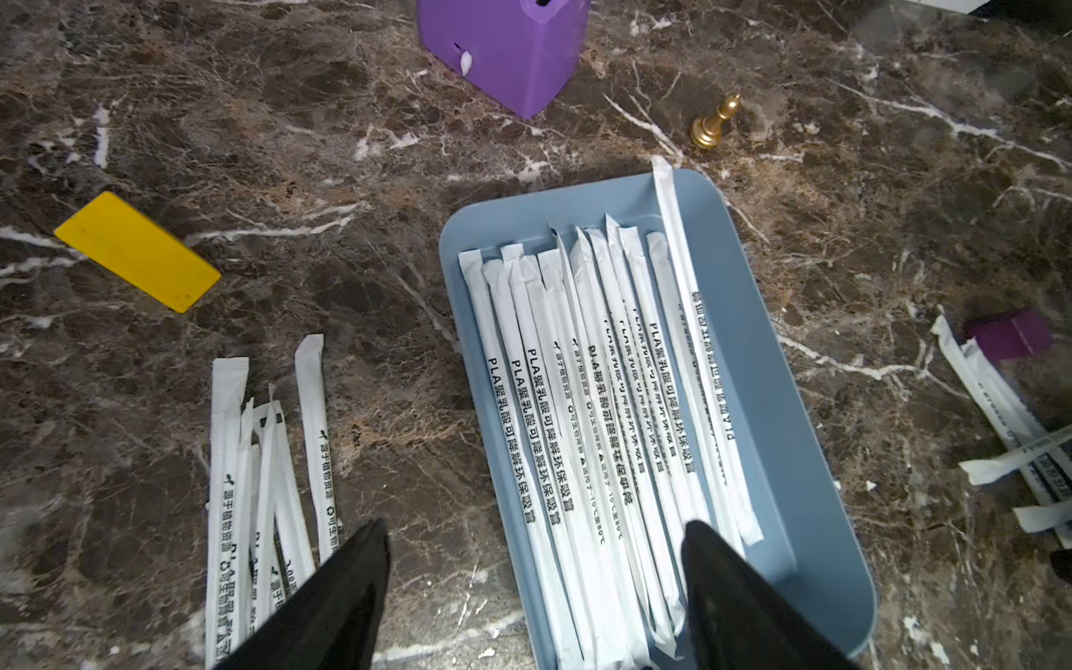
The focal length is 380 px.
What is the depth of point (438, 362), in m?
0.231
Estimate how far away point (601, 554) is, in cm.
21.0
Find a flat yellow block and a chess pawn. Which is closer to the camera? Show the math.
Flat yellow block: at (135, 249), depth ≈ 19.2 cm
Chess pawn: at (713, 121), depth ≈ 29.1 cm
Compare the depths: 19.2 < 29.1
Closer: flat yellow block
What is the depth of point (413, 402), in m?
0.223
